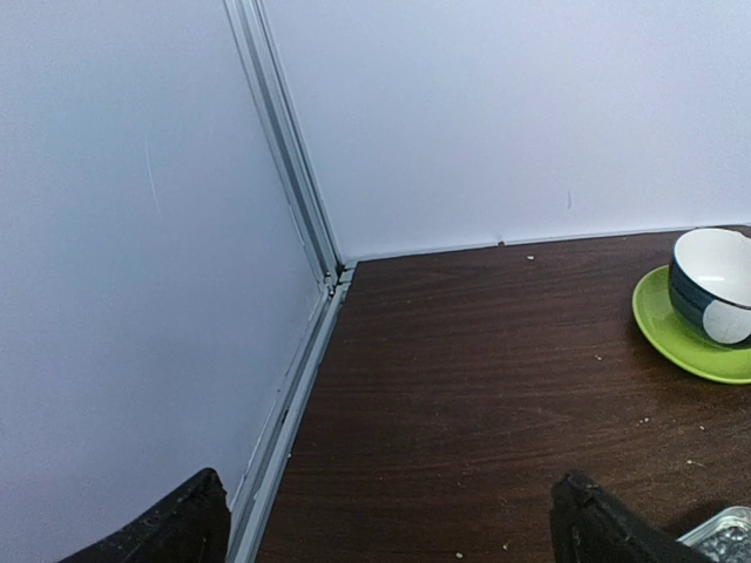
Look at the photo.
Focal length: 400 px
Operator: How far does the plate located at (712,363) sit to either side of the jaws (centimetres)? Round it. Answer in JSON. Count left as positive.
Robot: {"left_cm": -25}
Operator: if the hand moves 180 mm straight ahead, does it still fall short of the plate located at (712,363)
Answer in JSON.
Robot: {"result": false}
